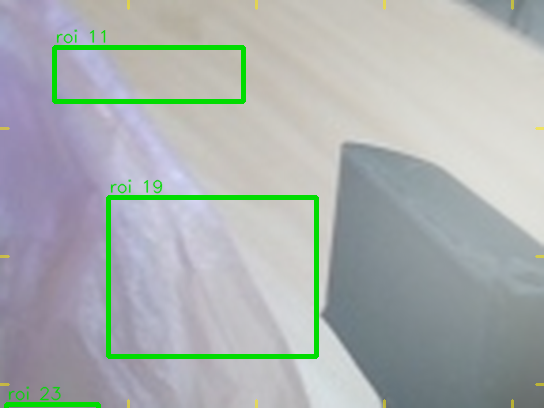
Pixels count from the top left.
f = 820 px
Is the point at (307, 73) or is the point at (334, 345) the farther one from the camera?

The point at (307, 73).

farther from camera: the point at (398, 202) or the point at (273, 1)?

The point at (273, 1).

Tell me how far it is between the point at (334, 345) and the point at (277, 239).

6.3 cm.

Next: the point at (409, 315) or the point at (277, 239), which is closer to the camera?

The point at (409, 315).

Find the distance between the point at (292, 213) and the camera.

43.3 cm.

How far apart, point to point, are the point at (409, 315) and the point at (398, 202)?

1.1 cm.

